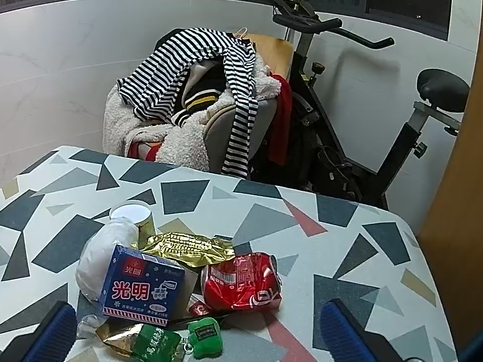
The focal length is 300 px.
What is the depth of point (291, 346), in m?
0.353
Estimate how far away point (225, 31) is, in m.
1.262
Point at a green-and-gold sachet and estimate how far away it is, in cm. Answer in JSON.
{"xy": [150, 345], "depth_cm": 33.3}
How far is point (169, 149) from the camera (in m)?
0.900
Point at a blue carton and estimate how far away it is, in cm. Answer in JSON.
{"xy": [145, 291], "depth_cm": 34.4}
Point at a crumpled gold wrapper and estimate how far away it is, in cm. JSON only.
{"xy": [187, 247], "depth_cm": 42.8}
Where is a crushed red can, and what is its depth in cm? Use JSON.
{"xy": [241, 282], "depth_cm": 39.0}
